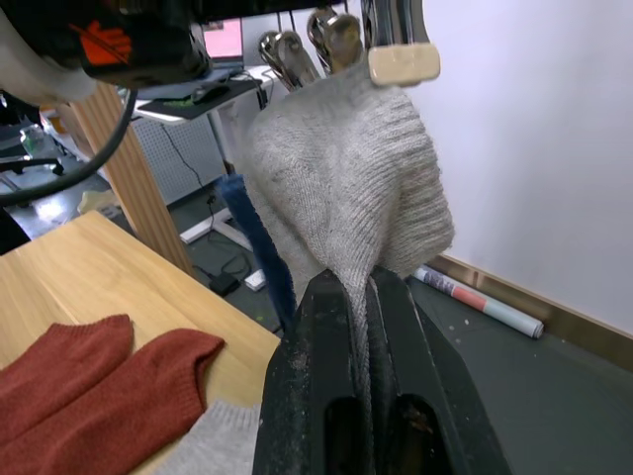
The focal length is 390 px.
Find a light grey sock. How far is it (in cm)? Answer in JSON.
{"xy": [347, 187], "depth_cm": 9.5}
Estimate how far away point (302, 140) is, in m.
0.106
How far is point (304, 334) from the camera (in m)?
0.070
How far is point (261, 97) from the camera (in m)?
1.056
